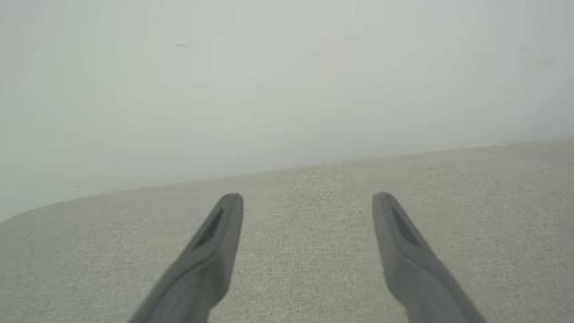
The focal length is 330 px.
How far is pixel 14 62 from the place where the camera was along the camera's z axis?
0.585m

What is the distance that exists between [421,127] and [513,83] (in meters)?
0.191

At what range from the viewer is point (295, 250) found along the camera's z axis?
0.290 metres

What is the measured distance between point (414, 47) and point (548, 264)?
0.441 m

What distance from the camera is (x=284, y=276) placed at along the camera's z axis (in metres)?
0.265

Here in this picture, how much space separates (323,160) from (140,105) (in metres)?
0.351

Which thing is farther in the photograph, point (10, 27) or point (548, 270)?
point (10, 27)

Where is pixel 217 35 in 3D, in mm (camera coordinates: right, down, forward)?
(-113, -208, 563)

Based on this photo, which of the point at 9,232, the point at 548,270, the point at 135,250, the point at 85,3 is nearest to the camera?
the point at 548,270

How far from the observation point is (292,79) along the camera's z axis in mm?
593

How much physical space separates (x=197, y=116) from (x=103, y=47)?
0.598 feet

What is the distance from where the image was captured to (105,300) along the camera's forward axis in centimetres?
27.4

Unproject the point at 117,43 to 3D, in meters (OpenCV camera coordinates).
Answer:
(-0.275, -0.193, 0.571)

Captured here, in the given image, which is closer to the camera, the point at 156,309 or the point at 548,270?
the point at 156,309

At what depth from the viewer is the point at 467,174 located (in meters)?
0.367

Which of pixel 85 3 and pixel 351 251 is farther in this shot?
pixel 85 3

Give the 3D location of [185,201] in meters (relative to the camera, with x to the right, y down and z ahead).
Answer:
(-0.123, 0.050, 0.414)

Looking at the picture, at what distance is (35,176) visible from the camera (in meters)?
0.682

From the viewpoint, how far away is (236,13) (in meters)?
0.549

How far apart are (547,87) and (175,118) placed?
71.4 cm

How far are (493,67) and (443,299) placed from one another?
0.658 meters

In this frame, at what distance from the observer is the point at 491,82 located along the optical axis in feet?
1.938

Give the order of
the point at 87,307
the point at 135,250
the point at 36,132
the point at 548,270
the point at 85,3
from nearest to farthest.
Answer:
1. the point at 548,270
2. the point at 87,307
3. the point at 135,250
4. the point at 85,3
5. the point at 36,132
